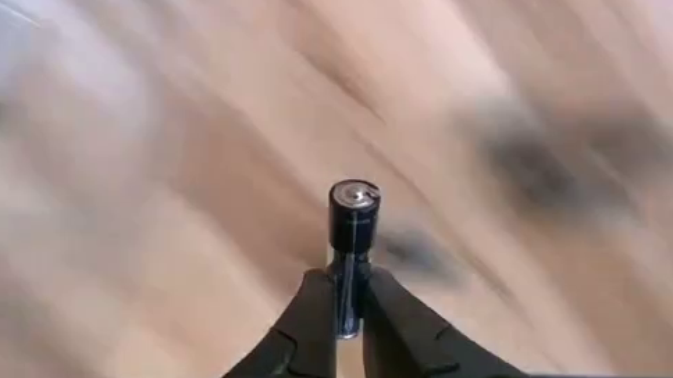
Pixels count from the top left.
Operator: camera to pixel (x=84, y=72) distance pls
Give it in meters. Leave out the unit.
Robot: 0.171
Operator: camera to pixel (x=374, y=86) distance pls
Give it in meters. Leave out the unit.
Robot: 0.181
Operator: From this vantage point, how far off is pixel (x=316, y=185)? Give it in meters. Leave out the unit.
Robot: 0.186
Operator: Check whether the distance from the camera to pixel (x=403, y=49) is below 0.27 metres. Return a boolean.
Robot: True
Operator: Tell me how far it is between pixel (x=316, y=185) and pixel (x=100, y=249). Give it in meters. Leave out the unit.
Robot: 0.095
Operator: Could you estimate how far pixel (x=22, y=234) is from the camera? Give it in meters. Leave out the unit.
Robot: 0.180
Operator: Find the depth of pixel (x=100, y=249). Give it in meters. Leave out the unit.
Robot: 0.183
